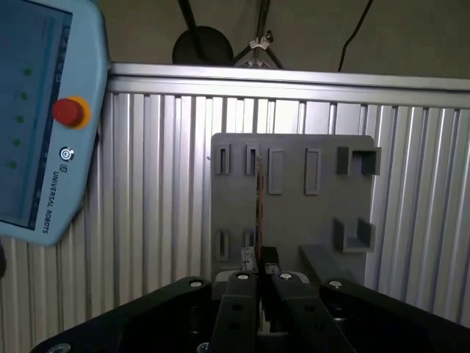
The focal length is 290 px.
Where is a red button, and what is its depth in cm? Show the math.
Position in the image: (67, 110)
Edges: (62, 123), (73, 100)
Size in pixels = √((73 - 62)² + (123 - 100)²) = 25 px
True size ≈ 2.8 cm
Depth = focal length · true size / size in pixels = 290 · 2.8 / 25 = 32.5 cm
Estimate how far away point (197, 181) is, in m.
0.38
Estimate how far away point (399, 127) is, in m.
0.37
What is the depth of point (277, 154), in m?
0.36
